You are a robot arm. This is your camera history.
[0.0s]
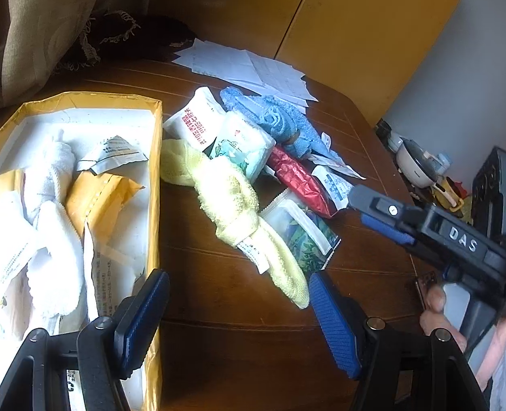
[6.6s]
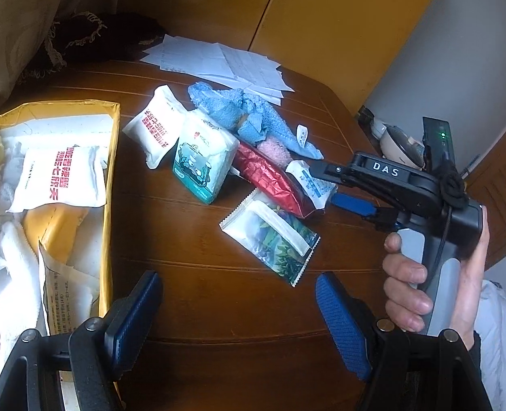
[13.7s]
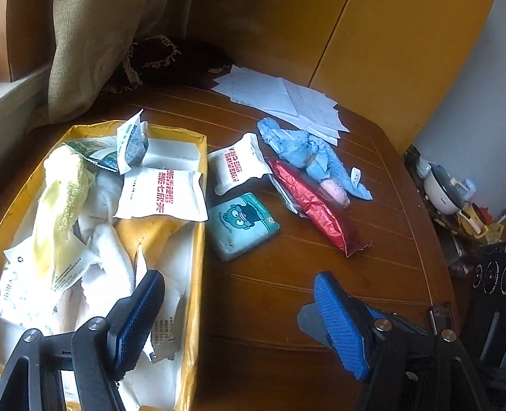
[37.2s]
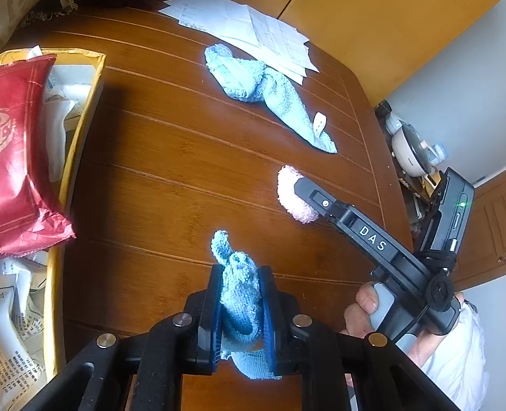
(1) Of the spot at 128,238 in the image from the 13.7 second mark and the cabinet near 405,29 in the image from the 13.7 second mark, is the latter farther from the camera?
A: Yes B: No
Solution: A: Yes
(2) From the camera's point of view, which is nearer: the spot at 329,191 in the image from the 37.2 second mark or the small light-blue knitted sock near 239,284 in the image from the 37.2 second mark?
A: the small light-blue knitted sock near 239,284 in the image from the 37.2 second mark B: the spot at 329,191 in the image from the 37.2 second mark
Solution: A: the small light-blue knitted sock near 239,284 in the image from the 37.2 second mark
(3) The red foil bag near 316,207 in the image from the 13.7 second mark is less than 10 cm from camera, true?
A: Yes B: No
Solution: B: No
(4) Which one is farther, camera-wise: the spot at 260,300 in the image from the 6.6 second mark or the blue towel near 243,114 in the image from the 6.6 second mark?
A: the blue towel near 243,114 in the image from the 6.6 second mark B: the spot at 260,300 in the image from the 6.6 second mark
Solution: A: the blue towel near 243,114 in the image from the 6.6 second mark
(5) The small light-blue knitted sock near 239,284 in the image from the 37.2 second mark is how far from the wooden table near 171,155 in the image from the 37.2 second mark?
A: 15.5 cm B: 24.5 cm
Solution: A: 15.5 cm
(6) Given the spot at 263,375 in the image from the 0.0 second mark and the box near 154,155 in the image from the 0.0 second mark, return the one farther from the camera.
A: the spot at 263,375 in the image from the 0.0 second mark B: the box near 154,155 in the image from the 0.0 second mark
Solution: B: the box near 154,155 in the image from the 0.0 second mark
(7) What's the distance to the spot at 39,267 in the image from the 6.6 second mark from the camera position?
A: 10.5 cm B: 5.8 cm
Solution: A: 10.5 cm
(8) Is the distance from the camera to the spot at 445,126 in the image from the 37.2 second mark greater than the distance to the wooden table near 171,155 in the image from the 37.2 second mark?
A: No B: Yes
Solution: B: Yes
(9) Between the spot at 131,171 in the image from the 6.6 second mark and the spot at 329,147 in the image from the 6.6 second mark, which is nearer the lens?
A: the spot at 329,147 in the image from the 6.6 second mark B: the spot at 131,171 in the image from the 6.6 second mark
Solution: B: the spot at 131,171 in the image from the 6.6 second mark
